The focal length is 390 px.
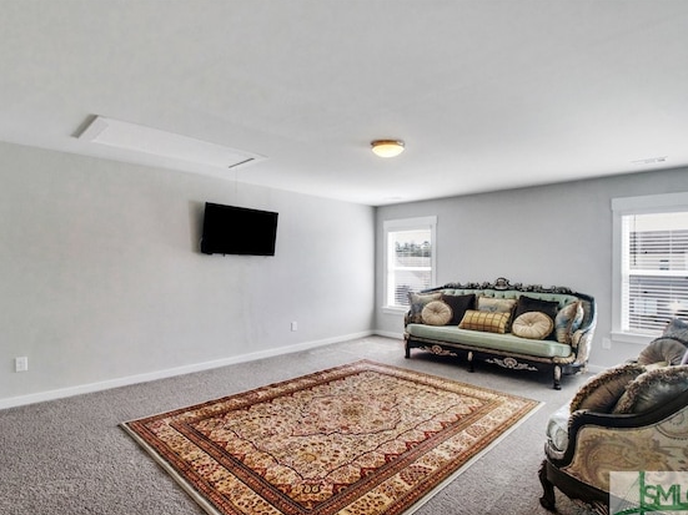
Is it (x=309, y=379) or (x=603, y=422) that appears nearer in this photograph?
(x=603, y=422)

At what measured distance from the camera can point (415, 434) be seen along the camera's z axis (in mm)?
2927

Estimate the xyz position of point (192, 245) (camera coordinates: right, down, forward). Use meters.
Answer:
(-1.80, -0.15, 4.64)

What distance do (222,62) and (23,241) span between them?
2.79 meters

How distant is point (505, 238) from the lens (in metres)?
5.51

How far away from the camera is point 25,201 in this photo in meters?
3.50

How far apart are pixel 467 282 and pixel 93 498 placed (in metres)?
5.06

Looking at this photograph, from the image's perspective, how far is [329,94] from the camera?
8.06 ft

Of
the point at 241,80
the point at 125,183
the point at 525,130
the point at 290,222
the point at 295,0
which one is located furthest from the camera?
the point at 290,222

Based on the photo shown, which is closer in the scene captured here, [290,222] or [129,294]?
[129,294]

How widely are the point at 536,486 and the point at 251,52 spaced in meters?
2.86

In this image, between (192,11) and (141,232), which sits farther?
(141,232)

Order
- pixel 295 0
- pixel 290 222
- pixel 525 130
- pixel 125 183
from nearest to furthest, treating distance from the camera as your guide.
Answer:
pixel 295 0
pixel 525 130
pixel 125 183
pixel 290 222

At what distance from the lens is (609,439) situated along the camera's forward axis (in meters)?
1.74

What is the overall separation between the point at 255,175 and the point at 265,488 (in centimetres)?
346

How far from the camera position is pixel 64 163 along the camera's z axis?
373 centimetres

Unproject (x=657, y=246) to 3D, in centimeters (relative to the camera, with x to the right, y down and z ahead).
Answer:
(343, -12, 434)

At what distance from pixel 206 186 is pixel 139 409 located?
259cm

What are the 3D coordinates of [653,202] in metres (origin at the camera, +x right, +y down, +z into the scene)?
(3.37, -0.60, 4.32)

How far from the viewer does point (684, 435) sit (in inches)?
62.2

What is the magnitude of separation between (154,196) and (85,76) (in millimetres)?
2213

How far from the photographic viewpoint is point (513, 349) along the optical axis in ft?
14.4

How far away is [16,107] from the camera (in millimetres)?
2674
